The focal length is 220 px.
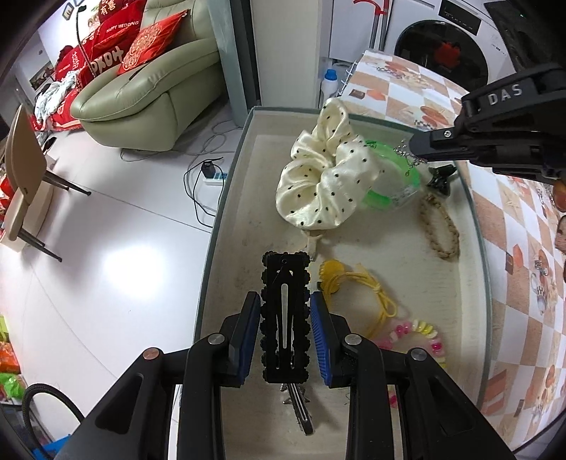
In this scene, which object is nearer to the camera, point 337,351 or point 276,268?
point 337,351

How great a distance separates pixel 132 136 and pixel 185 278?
0.67 m

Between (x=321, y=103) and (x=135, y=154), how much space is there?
1065 mm

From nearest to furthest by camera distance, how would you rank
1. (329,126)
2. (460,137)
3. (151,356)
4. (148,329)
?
(151,356) < (460,137) < (329,126) < (148,329)

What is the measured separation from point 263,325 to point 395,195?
14.4cm

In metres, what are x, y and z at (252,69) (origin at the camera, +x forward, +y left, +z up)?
(0.718, 0.145, 0.744)

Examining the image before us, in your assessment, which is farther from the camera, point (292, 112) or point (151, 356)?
point (292, 112)

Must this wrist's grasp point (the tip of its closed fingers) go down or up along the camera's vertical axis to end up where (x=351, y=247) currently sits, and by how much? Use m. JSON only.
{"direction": "up", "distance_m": 0.031}

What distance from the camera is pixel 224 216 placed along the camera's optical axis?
0.14 metres

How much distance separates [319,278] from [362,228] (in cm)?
5.4

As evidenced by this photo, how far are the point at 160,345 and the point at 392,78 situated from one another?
1.00 meters

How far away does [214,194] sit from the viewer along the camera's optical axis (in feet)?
2.75

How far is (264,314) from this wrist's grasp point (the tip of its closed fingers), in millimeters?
17

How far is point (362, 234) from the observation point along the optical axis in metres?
0.16

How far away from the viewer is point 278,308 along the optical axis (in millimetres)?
120

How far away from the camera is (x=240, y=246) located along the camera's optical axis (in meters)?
0.16

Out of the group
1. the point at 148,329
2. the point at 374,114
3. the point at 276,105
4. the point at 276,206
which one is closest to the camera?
the point at 276,206

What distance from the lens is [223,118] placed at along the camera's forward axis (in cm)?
102.8

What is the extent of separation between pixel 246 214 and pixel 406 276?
137 millimetres

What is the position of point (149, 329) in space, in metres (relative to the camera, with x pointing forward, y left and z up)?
(0.654, 0.512, -0.330)

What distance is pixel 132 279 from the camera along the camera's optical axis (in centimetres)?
72.3

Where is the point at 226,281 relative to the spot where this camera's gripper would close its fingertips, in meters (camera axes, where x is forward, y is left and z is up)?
(0.020, 0.042, 0.007)

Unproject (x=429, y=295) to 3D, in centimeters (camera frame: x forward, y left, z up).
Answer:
(14.4, -11.5, -4.3)

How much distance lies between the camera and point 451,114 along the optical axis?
0.814 ft

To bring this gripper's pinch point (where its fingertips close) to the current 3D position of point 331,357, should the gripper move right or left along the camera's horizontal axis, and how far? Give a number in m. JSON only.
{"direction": "right", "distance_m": 0.017}

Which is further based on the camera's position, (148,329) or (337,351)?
(148,329)

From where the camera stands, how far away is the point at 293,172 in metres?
0.15
